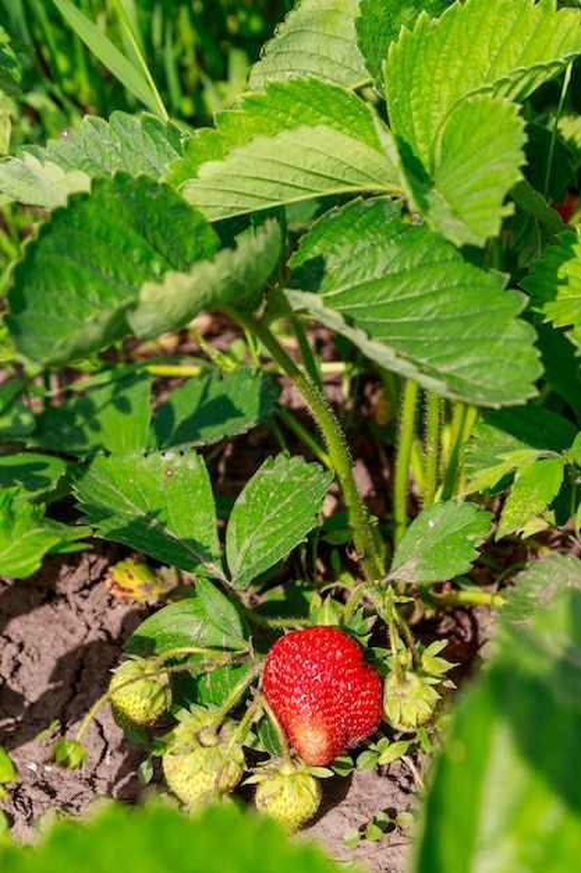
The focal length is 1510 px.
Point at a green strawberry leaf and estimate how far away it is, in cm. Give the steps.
Location: (415, 306)
Opposite edges: (307, 236), (535, 378)
Span in pixels = √((535 - 307)² + (378 - 236)²) = 269 px
Physical span ≈ 7.5 cm
Distance from the camera = focal length · physical span / span in pixels = 1510 · 7.5 / 269 = 42.1 cm
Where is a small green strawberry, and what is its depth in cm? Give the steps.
Location: (202, 757)
Opposite edges: (197, 802), (205, 707)
Span in pixels = √((205 - 197)² + (802 - 707)²) = 95 px
Physical span ≈ 2.8 cm
Distance from the camera = focal length · physical span / span in pixels = 1510 · 2.8 / 95 = 44.5 cm
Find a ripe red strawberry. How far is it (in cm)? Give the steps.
Location: (322, 692)
Opposite edges: (300, 631), (343, 750)
Span in pixels = √((343 - 300)² + (750 - 631)²) = 127 px
Physical span ≈ 3.8 cm
Distance from the camera = focal length · physical span / span in pixels = 1510 · 3.8 / 127 = 45.2 cm
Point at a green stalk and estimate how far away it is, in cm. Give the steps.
Location: (330, 442)
Opposite edges: (244, 314), (383, 573)
Span in pixels = √((383 - 244)² + (573 - 314)²) = 294 px
Physical span ≈ 9.2 cm
Distance from the camera = focal length · physical span / span in pixels = 1510 · 9.2 / 294 = 47.3 cm
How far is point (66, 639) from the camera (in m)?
0.545
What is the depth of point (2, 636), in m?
0.544
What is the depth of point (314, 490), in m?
0.494
